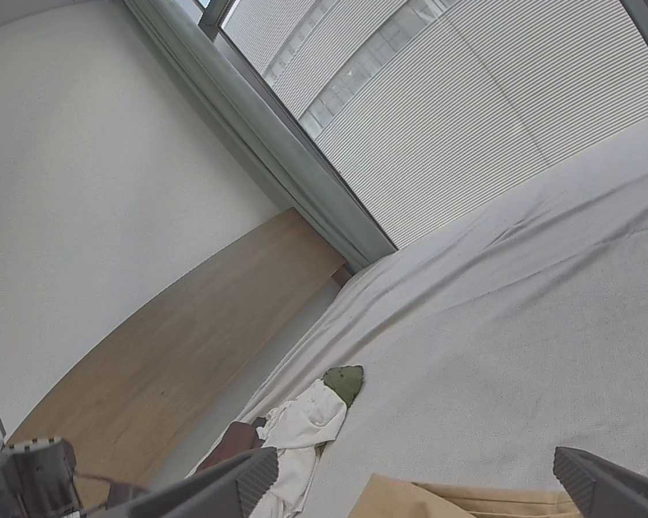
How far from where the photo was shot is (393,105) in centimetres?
114.1

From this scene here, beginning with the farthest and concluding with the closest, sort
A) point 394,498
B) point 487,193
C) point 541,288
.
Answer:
point 487,193
point 541,288
point 394,498

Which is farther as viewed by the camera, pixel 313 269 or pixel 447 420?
pixel 313 269

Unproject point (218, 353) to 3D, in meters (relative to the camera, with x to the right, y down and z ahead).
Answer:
(-0.381, 0.316, 1.040)

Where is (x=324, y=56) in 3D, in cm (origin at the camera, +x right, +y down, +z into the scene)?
(-4.1, -87.5, 122.2)

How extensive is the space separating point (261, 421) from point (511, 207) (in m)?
0.834

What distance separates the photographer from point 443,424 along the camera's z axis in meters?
0.272

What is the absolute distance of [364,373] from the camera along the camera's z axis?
0.527m

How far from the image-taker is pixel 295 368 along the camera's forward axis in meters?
0.858

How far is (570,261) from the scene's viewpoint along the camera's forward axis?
1.040 feet

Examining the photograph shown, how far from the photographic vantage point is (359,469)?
314mm

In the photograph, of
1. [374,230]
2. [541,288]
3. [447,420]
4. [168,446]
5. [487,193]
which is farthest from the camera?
[374,230]

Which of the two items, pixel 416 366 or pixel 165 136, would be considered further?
pixel 165 136

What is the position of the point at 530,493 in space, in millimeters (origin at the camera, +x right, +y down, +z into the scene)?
(133, 163, 134)

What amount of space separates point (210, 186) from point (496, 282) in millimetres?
1350

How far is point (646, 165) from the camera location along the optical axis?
1.096 ft

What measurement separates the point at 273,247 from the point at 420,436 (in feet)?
3.817

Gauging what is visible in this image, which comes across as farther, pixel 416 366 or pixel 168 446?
pixel 168 446

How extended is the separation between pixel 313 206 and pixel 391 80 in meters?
0.648

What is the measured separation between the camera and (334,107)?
130.1 centimetres

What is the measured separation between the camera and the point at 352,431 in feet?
1.300

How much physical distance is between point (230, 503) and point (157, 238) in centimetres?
130.1

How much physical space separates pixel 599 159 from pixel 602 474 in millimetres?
819
